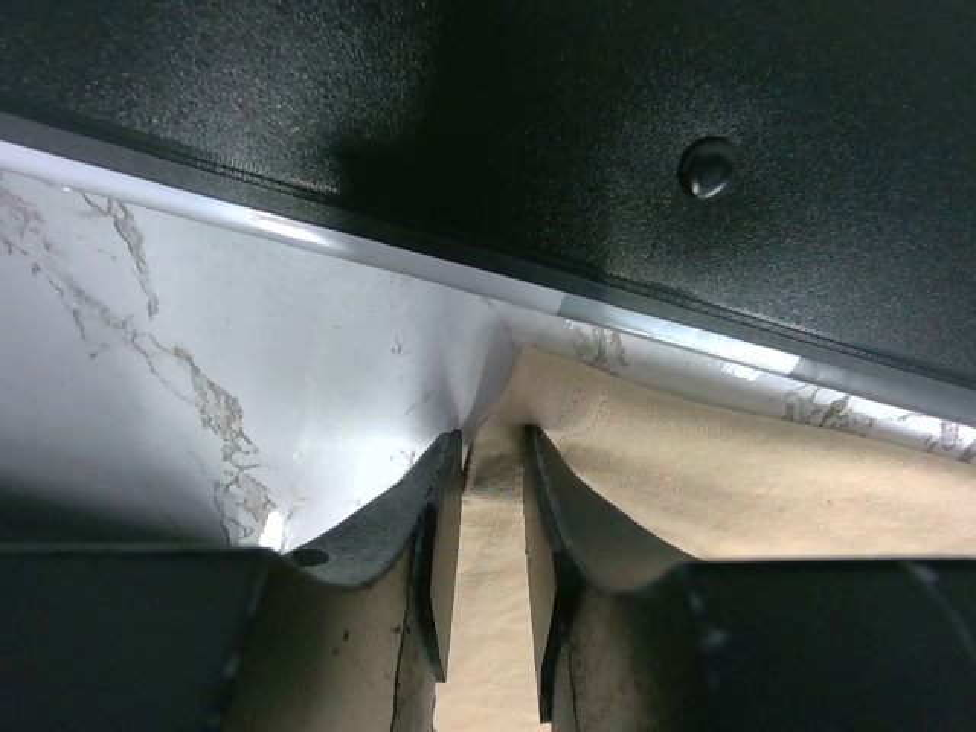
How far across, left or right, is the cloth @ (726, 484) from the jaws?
right 2.5 inches
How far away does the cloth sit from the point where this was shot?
6.3 inches
